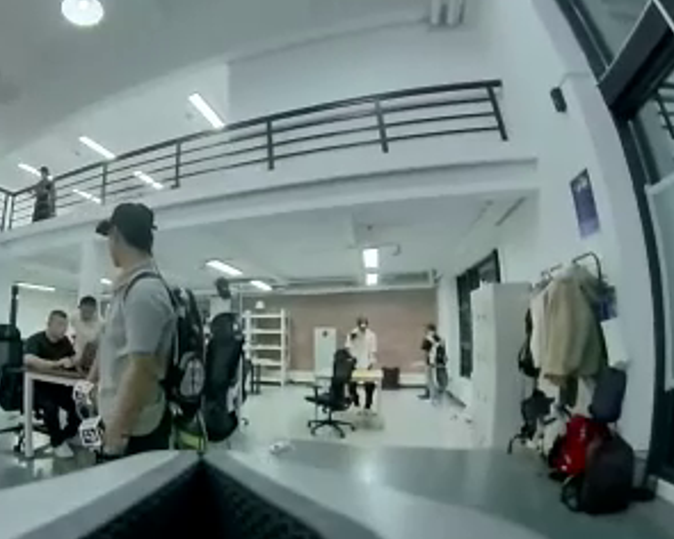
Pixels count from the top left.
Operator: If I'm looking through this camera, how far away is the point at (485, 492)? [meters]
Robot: 2.32 meters
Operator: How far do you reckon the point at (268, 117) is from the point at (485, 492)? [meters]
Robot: 4.43 meters
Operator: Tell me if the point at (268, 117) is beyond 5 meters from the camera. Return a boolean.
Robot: false
